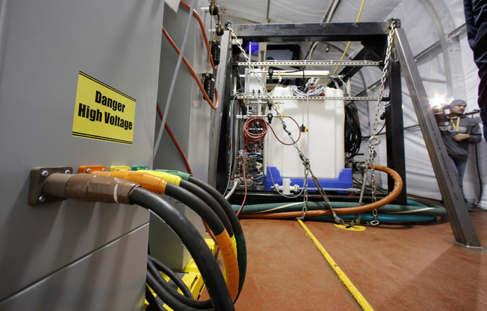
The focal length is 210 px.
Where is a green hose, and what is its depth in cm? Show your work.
Location: (316, 206)
Edge pixels: (231, 206), (445, 210)
Size in the image = √((445 − 231)² + (210 − 206)²) = 214 px
True size ≈ 185.2 cm
Distance from the camera = focal length × true size / size in the image = 210 × 185.2 / 214 = 181.7 cm
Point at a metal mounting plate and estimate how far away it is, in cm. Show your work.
Location: (39, 182)
Edge pixels: (29, 204), (56, 166)
Size in the image = √((56 − 29)² + (204 − 166)²) = 47 px
True size ≈ 11.4 cm
Distance from the camera = focal length × true size / size in the image = 210 × 11.4 / 47 = 50.9 cm
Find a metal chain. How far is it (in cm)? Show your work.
Location: (374, 129)
Edge pixels: (371, 223), (392, 20)
Size in the image = √((392 − 371)² + (223 − 20)²) = 204 px
True size ≈ 161.6 cm
Distance from the camera = focal length × true size / size in the image = 210 × 161.6 / 204 = 166.4 cm
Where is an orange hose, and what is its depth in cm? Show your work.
Location: (341, 210)
Edge pixels: (241, 217), (401, 187)
Size in the image = √((401 − 241)² + (217 − 187)²) = 163 px
True size ≈ 133.3 cm
Distance from the camera = focal length × true size / size in the image = 210 × 133.3 / 163 = 171.7 cm
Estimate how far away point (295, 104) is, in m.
2.20
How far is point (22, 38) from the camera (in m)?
0.49
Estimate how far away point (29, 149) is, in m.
0.50
